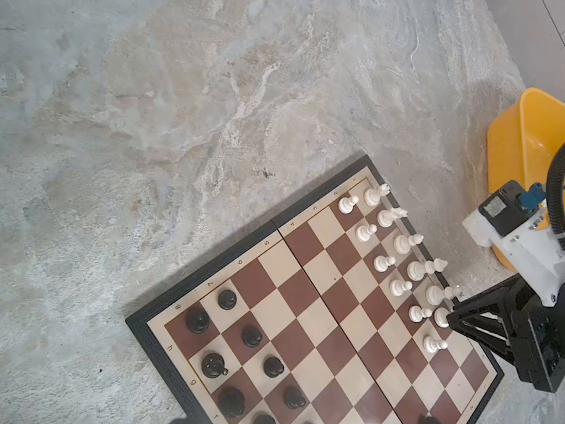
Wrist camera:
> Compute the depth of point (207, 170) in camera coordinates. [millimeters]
346 mm
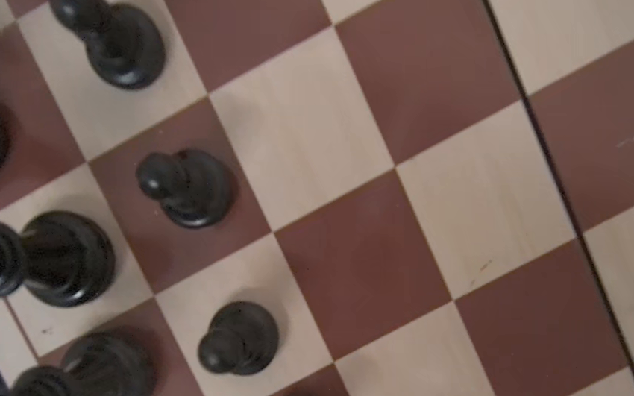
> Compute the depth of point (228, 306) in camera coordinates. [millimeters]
113 mm
